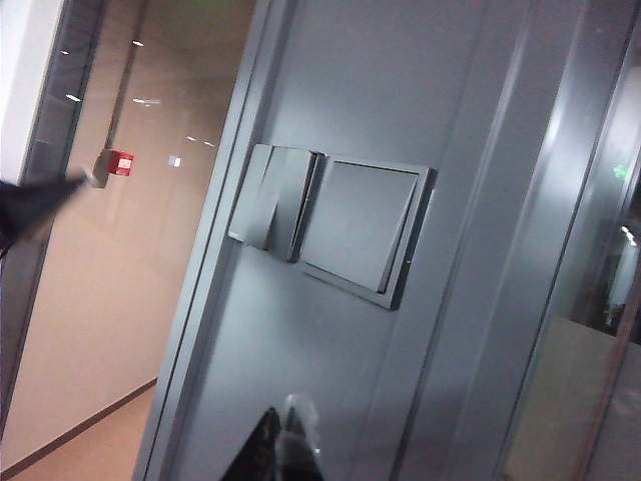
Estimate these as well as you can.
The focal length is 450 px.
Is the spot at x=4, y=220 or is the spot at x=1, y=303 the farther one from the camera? spot at x=1, y=303
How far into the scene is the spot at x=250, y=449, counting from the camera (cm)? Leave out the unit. 8.3
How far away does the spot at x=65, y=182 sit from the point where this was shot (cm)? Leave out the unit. 40.8
